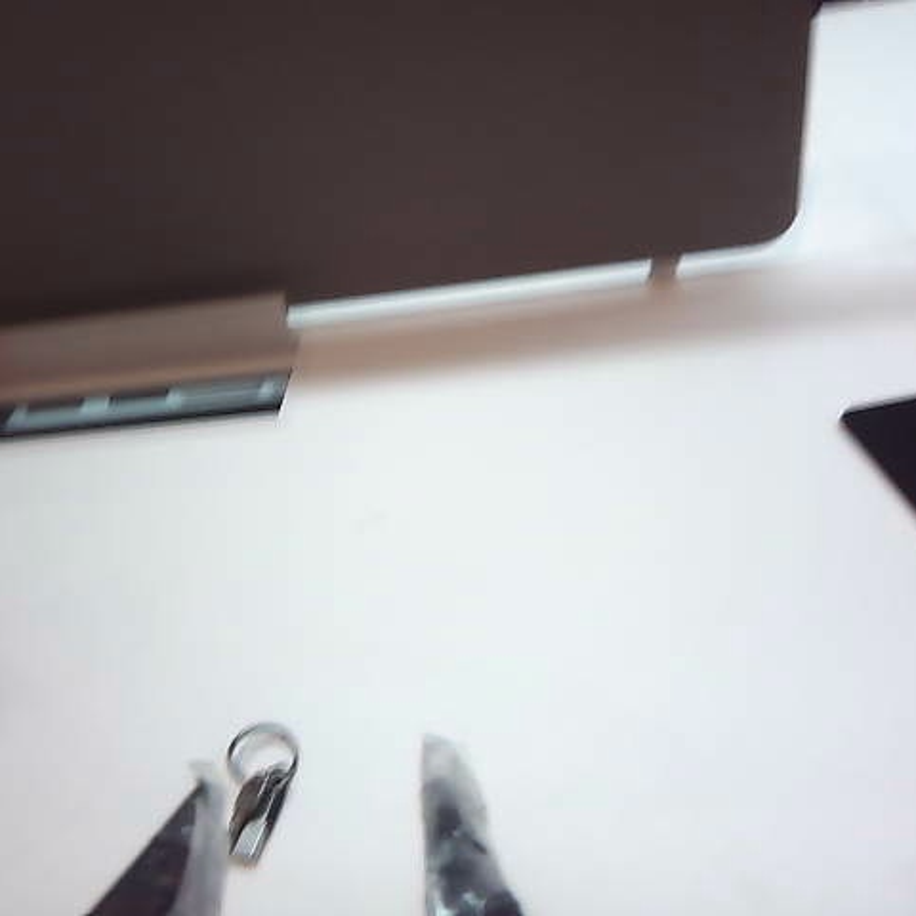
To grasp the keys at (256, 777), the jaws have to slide left.
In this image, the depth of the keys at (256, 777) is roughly 438 mm.
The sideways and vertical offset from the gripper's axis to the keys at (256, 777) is 71 mm left and 285 mm down.
